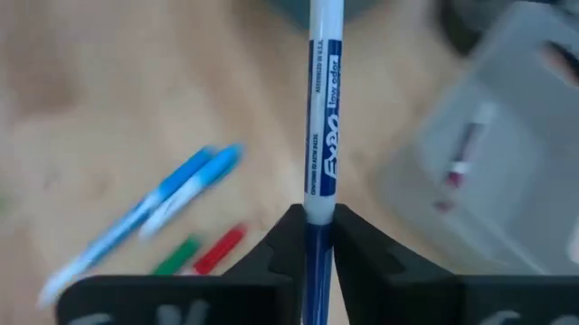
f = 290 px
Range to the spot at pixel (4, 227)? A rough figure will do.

about 19 cm

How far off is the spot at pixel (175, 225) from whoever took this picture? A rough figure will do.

about 21 cm

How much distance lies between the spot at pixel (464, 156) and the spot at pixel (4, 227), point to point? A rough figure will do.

about 36 cm

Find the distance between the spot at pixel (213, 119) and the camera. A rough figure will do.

about 24 cm

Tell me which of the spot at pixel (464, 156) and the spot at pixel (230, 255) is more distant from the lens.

the spot at pixel (464, 156)

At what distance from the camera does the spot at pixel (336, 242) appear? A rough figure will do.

about 9 cm

